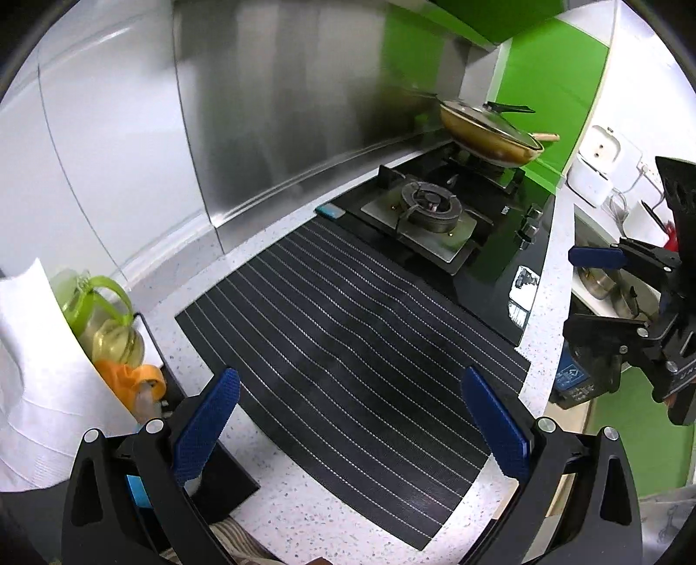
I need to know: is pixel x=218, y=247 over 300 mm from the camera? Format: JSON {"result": true}
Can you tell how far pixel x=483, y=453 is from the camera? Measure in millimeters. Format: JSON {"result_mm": 252}
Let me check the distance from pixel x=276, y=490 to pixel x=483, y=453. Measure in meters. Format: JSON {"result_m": 0.241}
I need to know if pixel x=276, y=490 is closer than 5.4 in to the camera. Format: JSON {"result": false}
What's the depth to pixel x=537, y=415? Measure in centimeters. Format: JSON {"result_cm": 28.0}
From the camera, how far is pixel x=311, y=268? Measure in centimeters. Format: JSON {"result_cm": 39.4}
